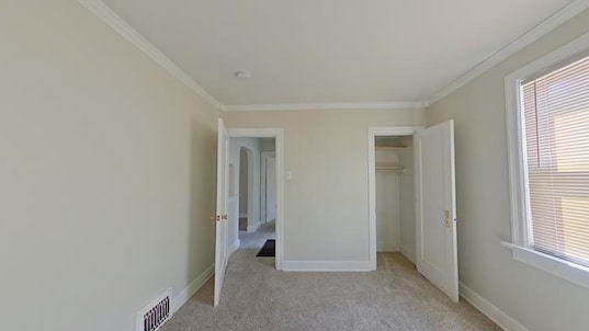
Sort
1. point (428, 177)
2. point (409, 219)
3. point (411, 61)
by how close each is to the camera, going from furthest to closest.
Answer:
point (409, 219)
point (428, 177)
point (411, 61)

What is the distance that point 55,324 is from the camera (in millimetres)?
1529

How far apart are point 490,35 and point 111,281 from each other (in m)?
3.25

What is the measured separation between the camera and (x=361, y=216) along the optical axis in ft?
12.9

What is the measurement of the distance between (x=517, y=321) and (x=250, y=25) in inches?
120

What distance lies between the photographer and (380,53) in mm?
2435

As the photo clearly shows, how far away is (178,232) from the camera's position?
114 inches

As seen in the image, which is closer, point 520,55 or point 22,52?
point 22,52

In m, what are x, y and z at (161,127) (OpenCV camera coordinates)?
(-1.16, -0.33, 2.57)

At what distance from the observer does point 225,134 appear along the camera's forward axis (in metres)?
3.51

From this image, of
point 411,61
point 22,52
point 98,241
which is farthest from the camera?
point 411,61

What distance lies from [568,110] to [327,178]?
2.65 m

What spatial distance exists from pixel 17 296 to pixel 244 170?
23.4 feet

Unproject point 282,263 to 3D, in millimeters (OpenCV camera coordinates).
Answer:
(-161, 1378, 3989)

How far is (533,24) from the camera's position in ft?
6.41

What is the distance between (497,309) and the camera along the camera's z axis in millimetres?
2412

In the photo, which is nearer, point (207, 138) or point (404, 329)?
point (404, 329)

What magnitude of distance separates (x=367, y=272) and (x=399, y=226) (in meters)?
1.38

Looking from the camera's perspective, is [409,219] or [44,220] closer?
[44,220]

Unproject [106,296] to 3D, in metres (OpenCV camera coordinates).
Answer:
(-1.22, 0.85, 1.90)

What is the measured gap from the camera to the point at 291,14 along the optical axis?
1.89 m

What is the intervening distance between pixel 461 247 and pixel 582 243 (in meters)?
1.42

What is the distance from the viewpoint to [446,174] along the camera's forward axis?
3.06 m
